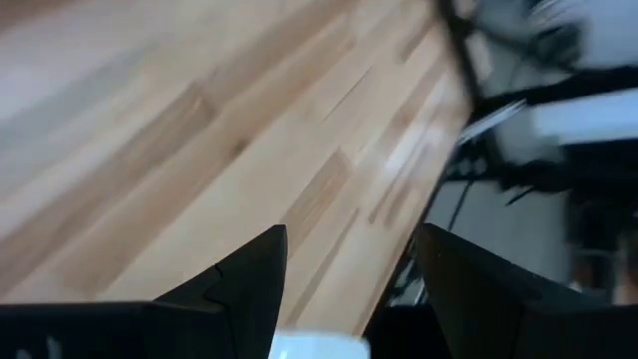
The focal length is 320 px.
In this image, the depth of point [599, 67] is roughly 716 mm.
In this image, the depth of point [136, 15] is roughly 272 mm.
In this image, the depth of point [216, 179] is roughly 321 mm.
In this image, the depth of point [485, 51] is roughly 818 mm.
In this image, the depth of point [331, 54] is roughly 447 mm.
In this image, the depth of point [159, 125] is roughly 283 mm.
